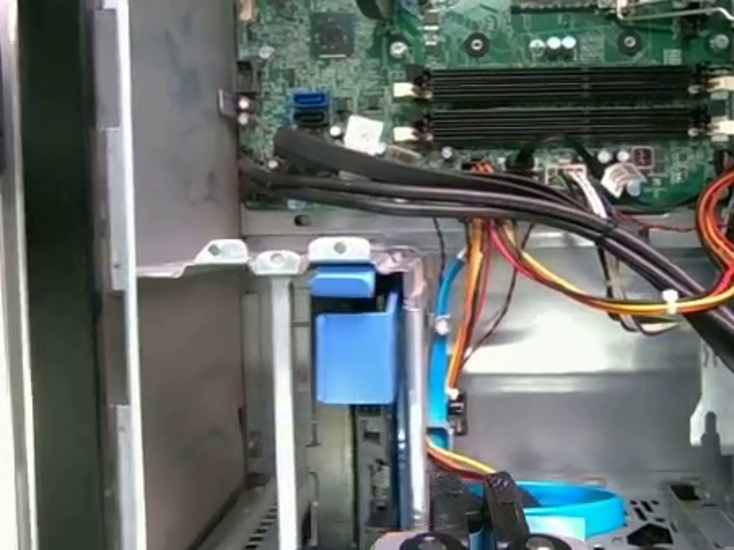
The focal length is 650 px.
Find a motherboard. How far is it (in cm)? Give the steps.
Position in the image: (428, 15)
Opposite edges: (238, 27), (731, 27)
Size in the image = 731 - 238 = 493 px
Actual size: about 24.5 cm
Distance from the camera = focal length * actual size / size in the image = 650 * 24.5 / 493 = 32.3 cm
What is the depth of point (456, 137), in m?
0.32
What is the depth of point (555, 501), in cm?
22.6
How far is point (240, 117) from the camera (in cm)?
31.3
